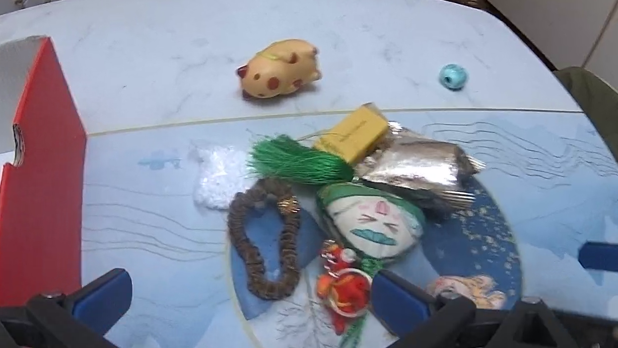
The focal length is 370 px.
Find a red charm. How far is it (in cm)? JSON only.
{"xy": [344, 288], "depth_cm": 21.3}
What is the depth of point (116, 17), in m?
0.425
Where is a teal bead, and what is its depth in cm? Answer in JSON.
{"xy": [453, 77], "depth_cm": 36.1}
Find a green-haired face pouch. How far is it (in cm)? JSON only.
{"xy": [376, 228], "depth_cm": 21.7}
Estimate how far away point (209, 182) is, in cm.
26.5
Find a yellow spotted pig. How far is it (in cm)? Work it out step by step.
Pixel: (279, 76)
Endpoints: (272, 43), (286, 95)
Apparent size = sqrt((286 - 272)^2 + (95 - 43)^2) = 54 px
Real size ≈ 4.9 cm
Distance = focal length * real size / apparent size = 370 * 4.9 / 54 = 33.6 cm
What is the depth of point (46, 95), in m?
0.211
